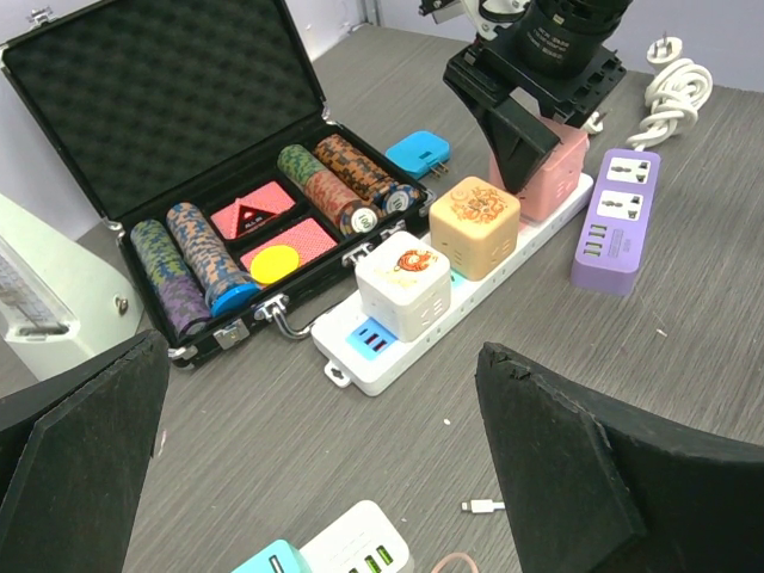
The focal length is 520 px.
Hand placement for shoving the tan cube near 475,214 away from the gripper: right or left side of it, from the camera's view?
Left.
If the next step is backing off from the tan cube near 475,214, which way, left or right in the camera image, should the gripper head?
Left.
